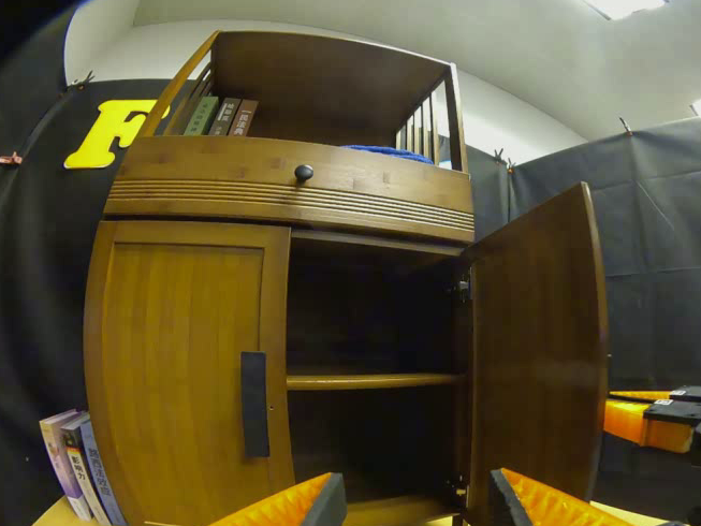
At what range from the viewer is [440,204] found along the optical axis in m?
0.54

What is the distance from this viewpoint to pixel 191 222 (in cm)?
42.1

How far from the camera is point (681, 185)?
27.41 inches

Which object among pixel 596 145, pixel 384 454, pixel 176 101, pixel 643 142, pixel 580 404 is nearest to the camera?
pixel 580 404

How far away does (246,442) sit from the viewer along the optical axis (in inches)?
13.83

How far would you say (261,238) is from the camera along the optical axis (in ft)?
1.45

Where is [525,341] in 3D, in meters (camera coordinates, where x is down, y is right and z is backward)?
(0.100, 0.200, -0.347)

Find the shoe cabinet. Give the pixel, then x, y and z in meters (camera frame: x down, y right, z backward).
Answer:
(288, 190), at (-0.118, -0.090, -0.475)

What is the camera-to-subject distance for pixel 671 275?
693 millimetres

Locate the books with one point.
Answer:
[78, 458]

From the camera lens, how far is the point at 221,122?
72.0cm

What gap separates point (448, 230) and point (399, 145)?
0.60 meters

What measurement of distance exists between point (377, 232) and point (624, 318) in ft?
2.98

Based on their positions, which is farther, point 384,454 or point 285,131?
point 285,131

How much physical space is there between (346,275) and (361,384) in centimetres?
38.6

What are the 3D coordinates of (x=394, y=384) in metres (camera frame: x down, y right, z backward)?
(0.204, 0.062, -0.474)

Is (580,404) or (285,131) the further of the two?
(285,131)

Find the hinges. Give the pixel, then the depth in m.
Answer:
(462,292), 0.519 m

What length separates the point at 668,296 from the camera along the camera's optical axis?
68.9 cm

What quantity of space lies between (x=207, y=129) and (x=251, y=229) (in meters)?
0.47
